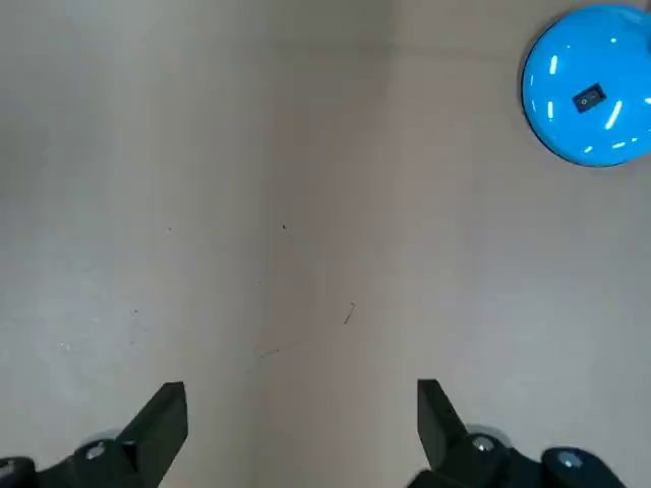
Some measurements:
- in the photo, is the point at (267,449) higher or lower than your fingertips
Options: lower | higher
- lower
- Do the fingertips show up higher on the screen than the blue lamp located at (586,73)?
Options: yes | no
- no
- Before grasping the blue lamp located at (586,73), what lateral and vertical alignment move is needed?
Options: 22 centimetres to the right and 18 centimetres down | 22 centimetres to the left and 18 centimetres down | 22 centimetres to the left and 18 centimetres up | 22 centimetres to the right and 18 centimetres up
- 22 centimetres to the right and 18 centimetres up
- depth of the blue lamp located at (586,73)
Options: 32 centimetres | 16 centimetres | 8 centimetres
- 32 centimetres
